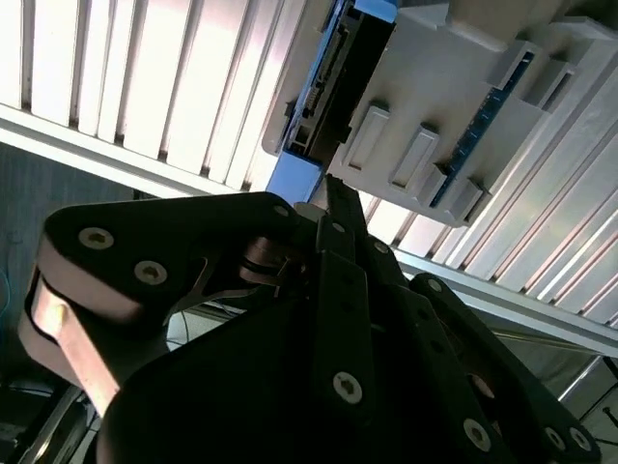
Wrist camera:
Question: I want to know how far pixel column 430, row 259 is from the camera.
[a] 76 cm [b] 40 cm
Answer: b

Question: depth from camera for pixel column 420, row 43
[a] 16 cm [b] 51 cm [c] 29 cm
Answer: c

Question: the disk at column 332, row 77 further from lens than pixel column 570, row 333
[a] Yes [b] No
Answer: b

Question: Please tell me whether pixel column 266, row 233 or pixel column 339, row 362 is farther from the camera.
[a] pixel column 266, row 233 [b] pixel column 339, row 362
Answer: a

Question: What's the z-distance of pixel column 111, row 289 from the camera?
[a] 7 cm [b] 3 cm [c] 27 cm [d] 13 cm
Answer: a

